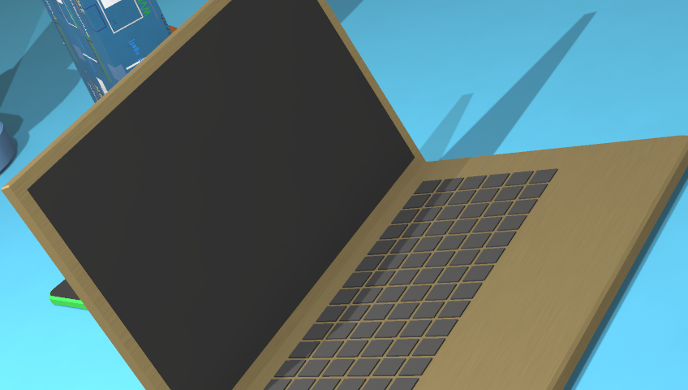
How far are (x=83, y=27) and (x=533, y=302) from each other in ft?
1.916

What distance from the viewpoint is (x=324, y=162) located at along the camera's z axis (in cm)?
109.6

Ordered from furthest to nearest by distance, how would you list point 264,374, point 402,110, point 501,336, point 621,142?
1. point 402,110
2. point 621,142
3. point 264,374
4. point 501,336

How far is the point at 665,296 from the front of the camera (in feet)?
3.027

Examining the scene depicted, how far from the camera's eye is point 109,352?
113.9cm

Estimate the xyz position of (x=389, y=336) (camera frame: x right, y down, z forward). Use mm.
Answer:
(29, 88, 980)

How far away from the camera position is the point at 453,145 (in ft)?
3.986

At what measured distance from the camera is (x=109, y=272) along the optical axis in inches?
36.70

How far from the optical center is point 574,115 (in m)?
1.177

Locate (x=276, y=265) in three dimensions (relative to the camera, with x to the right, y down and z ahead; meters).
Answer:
(-0.045, 0.046, 1.038)

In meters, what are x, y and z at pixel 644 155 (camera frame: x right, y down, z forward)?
(0.202, -0.026, 1.055)

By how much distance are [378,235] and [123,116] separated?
224 mm

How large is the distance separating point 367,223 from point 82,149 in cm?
25.2

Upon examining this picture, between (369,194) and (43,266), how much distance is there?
34.2cm

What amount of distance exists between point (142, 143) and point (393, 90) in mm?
421

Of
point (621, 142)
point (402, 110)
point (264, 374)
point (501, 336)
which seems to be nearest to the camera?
point (501, 336)

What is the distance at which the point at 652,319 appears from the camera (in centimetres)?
90.8

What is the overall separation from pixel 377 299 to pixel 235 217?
107 millimetres

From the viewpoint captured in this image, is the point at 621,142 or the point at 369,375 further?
the point at 621,142

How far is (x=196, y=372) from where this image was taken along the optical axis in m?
0.965

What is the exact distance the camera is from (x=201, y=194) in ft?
3.289

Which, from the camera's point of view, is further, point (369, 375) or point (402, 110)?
point (402, 110)
